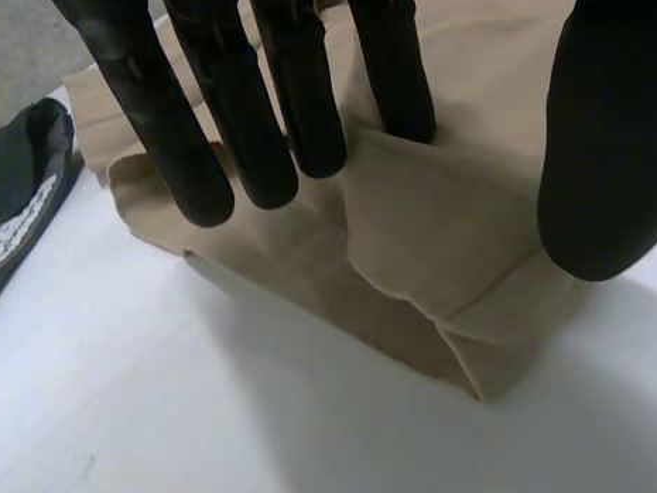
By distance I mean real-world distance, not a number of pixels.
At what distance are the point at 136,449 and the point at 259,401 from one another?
0.039m

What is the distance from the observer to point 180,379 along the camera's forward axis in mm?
179

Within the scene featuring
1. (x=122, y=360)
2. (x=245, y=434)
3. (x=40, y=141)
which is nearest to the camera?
(x=245, y=434)

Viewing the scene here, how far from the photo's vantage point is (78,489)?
16.7cm

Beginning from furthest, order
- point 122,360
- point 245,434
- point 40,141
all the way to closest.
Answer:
point 40,141
point 122,360
point 245,434

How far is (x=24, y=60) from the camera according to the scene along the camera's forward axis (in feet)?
2.001

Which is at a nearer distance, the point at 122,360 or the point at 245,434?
the point at 245,434

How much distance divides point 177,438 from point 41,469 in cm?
5.0

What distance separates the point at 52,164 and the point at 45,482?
0.224m

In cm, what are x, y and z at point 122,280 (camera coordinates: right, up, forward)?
(-8.5, -1.4, 23.6)

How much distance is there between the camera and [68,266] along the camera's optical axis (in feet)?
0.869

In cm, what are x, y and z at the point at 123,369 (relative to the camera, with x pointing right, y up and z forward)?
(-7.0, -4.2, 19.4)

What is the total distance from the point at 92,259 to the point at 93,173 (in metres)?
0.085

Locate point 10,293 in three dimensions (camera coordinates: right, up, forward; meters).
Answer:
(-0.146, -0.022, 0.265)

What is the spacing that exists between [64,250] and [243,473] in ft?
0.572

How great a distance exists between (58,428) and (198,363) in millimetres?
53

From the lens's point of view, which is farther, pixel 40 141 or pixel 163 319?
pixel 40 141

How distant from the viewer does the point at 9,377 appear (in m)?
0.221

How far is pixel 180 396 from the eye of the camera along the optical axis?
175 millimetres

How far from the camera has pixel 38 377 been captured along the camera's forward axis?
0.697 ft

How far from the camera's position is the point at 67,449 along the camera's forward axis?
180mm

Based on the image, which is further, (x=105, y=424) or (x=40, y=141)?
(x=40, y=141)

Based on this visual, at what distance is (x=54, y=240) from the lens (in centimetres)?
28.7
